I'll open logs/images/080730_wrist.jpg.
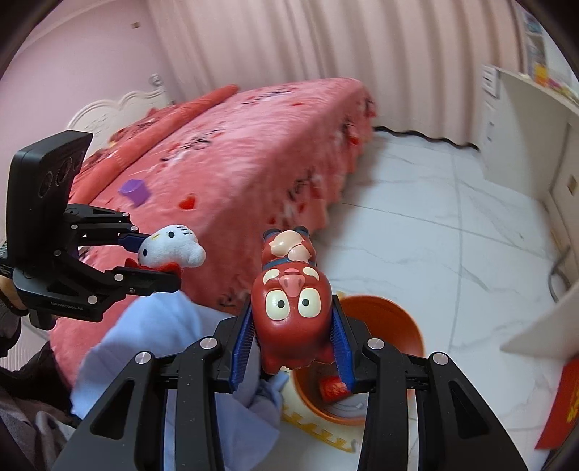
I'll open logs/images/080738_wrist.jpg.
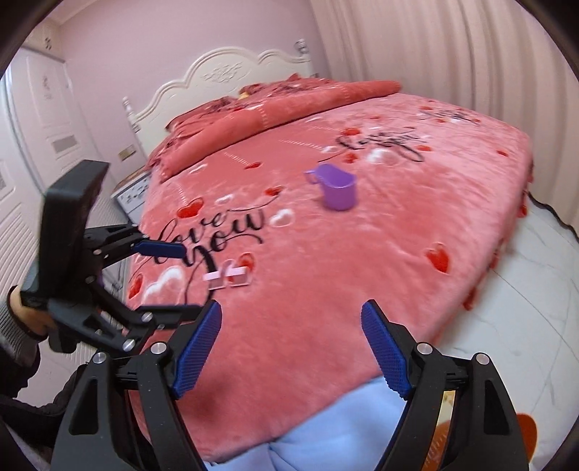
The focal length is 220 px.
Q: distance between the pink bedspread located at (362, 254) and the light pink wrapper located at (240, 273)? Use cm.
16.8
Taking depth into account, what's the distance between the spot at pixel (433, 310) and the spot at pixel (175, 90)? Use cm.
221.6
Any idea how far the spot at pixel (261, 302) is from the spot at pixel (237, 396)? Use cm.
12.3
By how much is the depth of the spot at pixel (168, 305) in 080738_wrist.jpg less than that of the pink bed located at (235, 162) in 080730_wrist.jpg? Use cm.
35.3
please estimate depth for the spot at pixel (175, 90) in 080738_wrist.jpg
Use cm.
142.5
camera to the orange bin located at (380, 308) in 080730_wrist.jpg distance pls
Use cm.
35.8
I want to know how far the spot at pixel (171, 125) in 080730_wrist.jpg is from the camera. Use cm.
111.6
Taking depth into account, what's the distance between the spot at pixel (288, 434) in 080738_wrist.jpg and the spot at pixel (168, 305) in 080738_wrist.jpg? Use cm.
19.9
